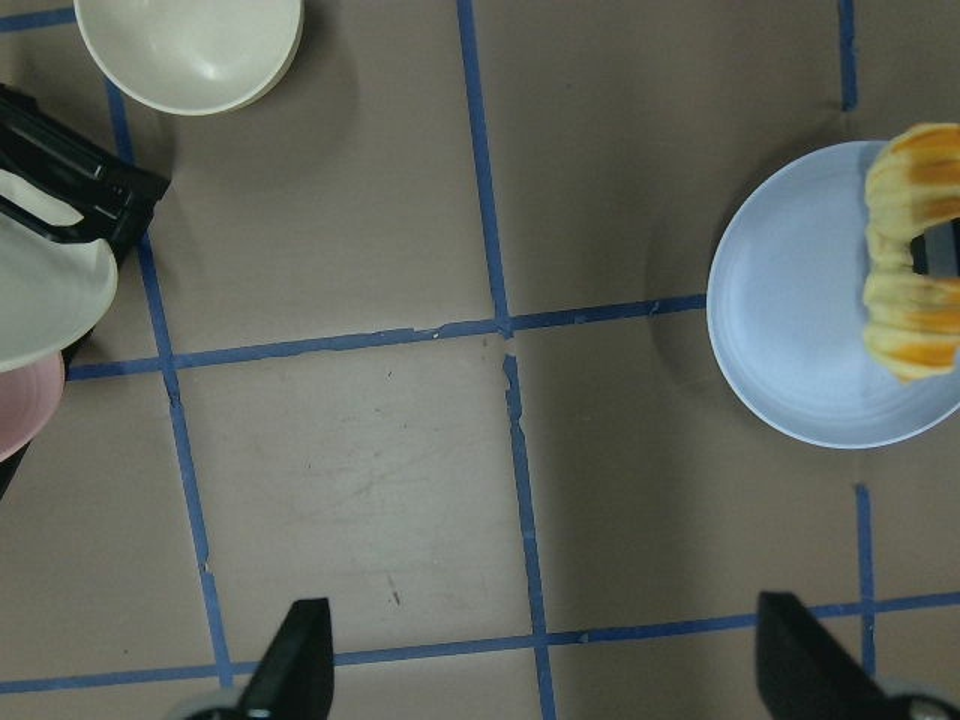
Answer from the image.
the plate at (791, 263) left-right relation to gripper: right
forward reach from the jaw tips to the plate at (791, 263): 322mm
Up/down (gripper camera) from the gripper's centerline to the plate at (791, 263): up
